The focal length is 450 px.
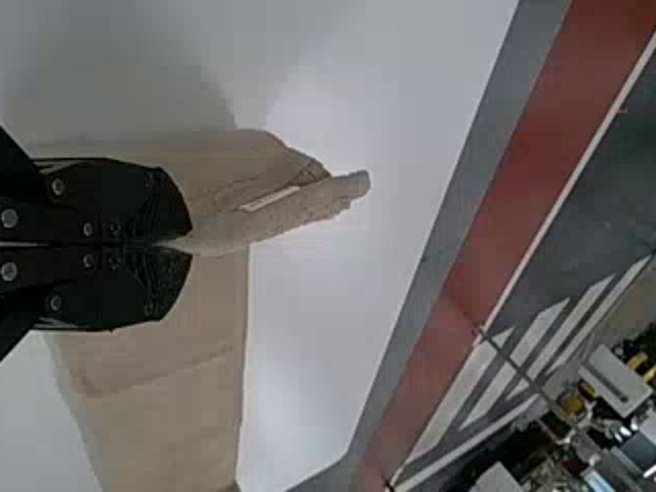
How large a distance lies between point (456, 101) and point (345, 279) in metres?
0.243

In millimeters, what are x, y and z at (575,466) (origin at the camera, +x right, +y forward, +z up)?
(4897, 8604, -4375)

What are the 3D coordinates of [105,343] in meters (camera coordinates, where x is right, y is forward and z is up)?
(-0.201, 0.405, -0.088)

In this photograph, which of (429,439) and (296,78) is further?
(429,439)

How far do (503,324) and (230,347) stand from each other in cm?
382.2

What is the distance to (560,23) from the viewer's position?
182.5 cm

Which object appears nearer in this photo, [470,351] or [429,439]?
[470,351]

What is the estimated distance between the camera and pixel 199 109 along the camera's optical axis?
0.322 m

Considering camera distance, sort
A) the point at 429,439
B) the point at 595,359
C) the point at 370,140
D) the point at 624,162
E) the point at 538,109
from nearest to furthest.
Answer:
the point at 370,140
the point at 538,109
the point at 624,162
the point at 429,439
the point at 595,359

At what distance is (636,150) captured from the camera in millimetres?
3116

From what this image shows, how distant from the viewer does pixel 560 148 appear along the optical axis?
8.251ft

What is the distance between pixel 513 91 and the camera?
6.379 ft

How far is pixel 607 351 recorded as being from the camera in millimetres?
6649

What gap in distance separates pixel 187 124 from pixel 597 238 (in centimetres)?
432.9

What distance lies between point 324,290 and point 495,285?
117.93 inches

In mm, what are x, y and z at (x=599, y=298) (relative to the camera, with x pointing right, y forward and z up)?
(3257, 5202, -628)

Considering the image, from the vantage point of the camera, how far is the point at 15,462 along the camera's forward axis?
0.448m

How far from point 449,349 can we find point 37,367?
3.518 meters

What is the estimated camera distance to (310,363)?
0.639m

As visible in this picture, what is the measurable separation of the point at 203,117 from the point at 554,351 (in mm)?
6320

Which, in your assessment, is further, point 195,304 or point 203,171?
point 195,304

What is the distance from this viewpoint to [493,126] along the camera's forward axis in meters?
2.032

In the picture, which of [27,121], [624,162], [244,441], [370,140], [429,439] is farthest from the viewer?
[429,439]
